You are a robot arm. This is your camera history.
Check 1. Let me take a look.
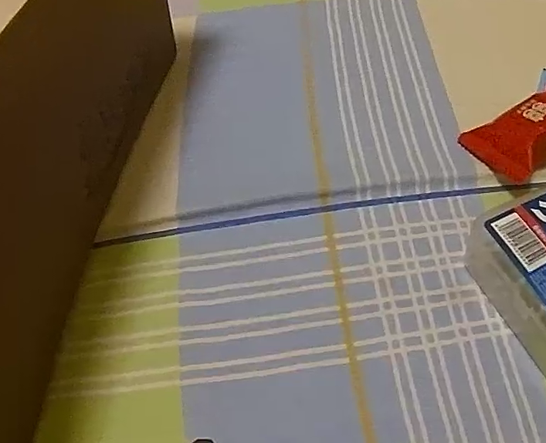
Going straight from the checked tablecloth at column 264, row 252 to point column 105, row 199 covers 0.086 m.
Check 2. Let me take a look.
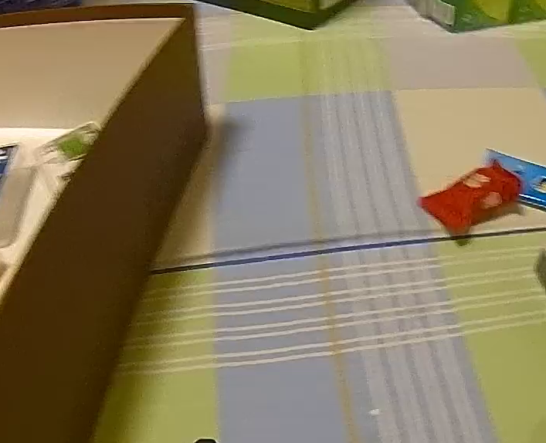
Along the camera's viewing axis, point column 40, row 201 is 0.425 m out.
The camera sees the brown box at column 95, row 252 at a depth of 0.291 m.
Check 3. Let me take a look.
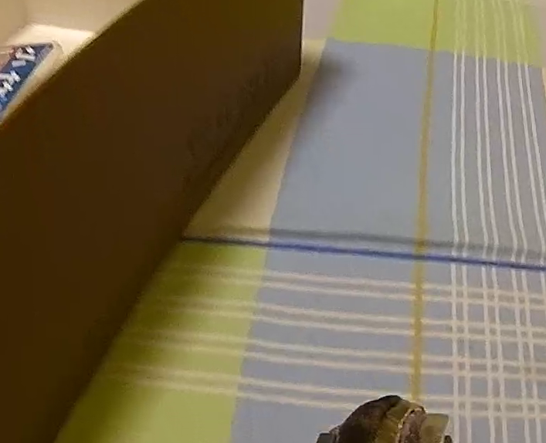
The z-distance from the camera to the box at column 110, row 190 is 0.205 m.
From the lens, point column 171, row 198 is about 0.251 m away.
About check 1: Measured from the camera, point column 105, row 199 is 0.275 m away.
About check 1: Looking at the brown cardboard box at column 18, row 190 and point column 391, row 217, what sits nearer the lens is the brown cardboard box at column 18, row 190.
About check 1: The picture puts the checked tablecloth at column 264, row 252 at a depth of 0.257 m.
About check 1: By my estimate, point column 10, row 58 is 0.182 m from the camera.
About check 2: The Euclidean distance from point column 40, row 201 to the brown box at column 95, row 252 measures 0.164 m.
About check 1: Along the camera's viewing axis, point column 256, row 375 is 0.224 m out.
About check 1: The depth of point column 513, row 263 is 0.208 m.
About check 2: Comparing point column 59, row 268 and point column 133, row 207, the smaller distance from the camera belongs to point column 59, row 268.
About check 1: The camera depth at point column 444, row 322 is 0.228 m.
